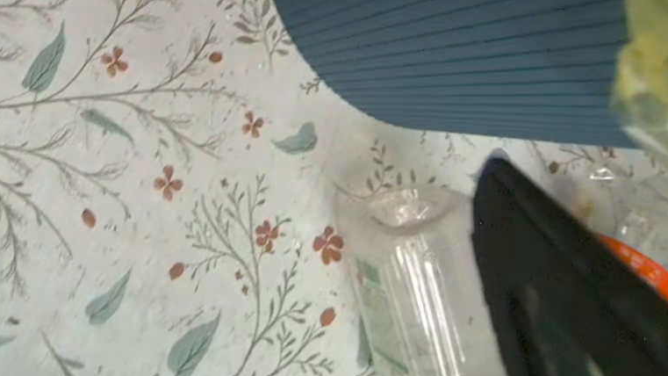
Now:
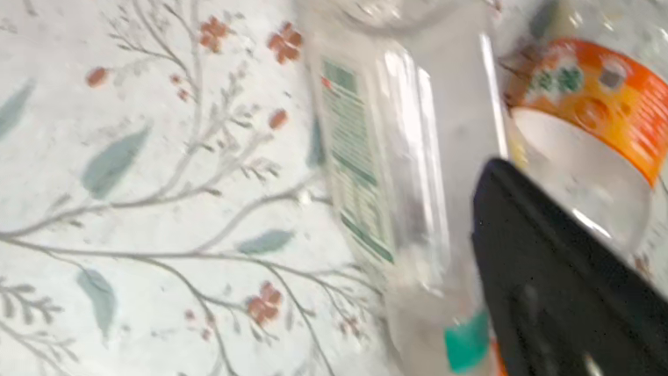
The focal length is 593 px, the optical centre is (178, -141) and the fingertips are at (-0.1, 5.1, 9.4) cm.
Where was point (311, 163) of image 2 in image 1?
[361, 362]
